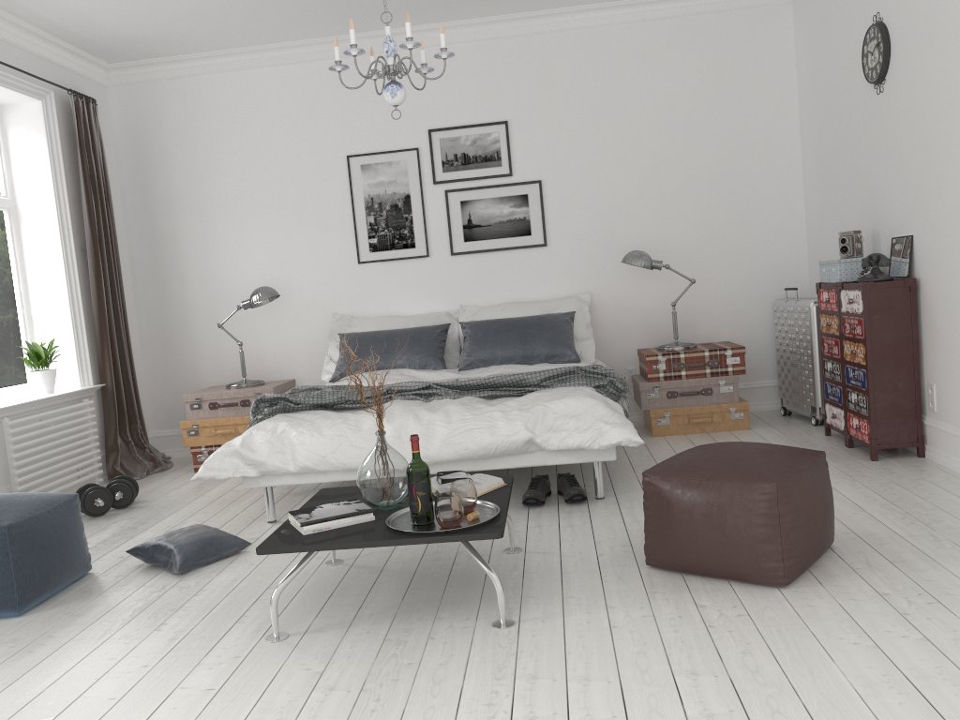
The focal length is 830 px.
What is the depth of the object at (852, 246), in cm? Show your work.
Edges: (851, 230), (851, 258)
Real size ≈ 15.7 cm
Size in pixels = 258 − 230 = 28 px
Distance = focal length × real size / size in pixels = 830 × 15.7 / 28 = 465.4 cm
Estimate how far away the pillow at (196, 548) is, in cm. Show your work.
Edges: (127, 552), (250, 543)
Real size ≈ 55.6 cm
Size in pixels = √((250 − 127)² + (552 − 543)²) = 123 px
Distance = focal length × real size / size in pixels = 830 × 55.6 / 123 = 375.2 cm
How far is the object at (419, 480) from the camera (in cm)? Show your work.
Edges: (414, 434), (423, 526)
Real size ≈ 31.4 cm
Size in pixels = √((423 − 414)² + (526 − 434)²) = 92 px
Distance = focal length × real size / size in pixels = 830 × 31.4 / 92 = 283.3 cm
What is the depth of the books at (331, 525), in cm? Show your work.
Edges: (288, 520), (375, 518)
Real size ≈ 30.7 cm
Size in pixels = √((375 − 288)² + (520 − 518)²) = 87 px
Distance = focal length × real size / size in pixels = 830 × 30.7 / 87 = 292.9 cm
